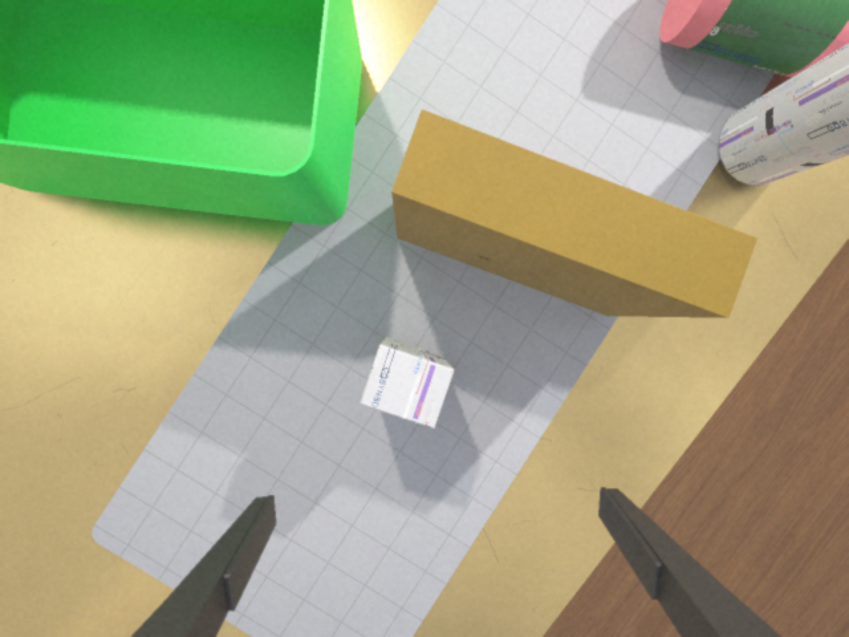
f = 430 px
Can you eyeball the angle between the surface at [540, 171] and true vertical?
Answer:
90 degrees
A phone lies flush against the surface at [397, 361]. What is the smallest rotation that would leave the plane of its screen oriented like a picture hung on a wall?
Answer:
89 degrees
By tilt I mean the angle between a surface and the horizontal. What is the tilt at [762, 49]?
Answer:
82 degrees
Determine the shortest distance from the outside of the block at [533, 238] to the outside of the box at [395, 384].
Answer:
6.3 cm
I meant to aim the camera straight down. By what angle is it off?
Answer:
2 degrees
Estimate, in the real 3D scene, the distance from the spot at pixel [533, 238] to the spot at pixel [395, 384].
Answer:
9.4 cm
